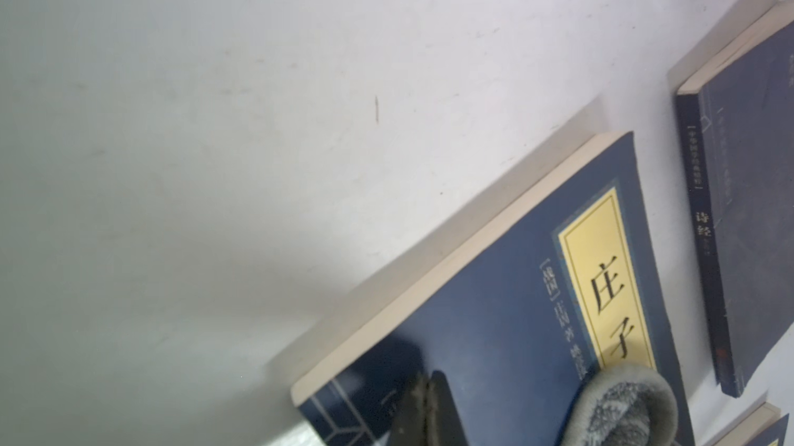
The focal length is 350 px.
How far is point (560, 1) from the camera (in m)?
0.111
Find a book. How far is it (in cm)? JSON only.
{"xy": [765, 106], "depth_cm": 16.9}
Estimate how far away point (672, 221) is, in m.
0.164
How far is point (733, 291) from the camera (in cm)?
18.6
